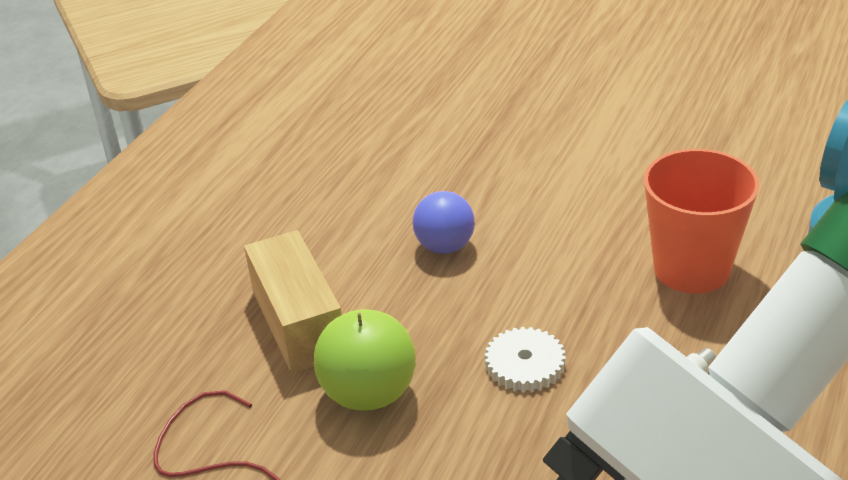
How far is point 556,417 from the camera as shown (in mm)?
810

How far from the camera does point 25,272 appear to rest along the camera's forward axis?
969 millimetres

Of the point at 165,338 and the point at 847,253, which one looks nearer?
the point at 847,253

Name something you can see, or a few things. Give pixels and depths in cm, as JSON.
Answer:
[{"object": "gear", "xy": [529, 370], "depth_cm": 83.4}, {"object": "ball", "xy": [443, 222], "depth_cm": 92.2}]

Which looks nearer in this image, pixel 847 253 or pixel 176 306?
pixel 847 253

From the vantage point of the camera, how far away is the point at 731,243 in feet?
2.849

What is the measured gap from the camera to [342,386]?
2.594ft

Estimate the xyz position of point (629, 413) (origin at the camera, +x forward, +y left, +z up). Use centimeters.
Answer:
(56.7, -9.8, -8.3)

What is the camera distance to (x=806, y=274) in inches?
21.97

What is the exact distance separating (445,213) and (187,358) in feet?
0.737

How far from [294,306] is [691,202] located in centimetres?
31.9

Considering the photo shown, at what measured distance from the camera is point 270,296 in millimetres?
855

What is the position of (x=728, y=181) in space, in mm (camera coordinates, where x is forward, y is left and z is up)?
(900, -231, 44)

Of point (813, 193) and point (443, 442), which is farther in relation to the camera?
point (813, 193)

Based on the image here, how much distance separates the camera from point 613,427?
56.8 cm

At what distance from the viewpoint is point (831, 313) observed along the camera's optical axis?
54.8cm

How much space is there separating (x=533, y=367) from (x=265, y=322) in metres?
0.211

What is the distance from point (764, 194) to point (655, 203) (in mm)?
177
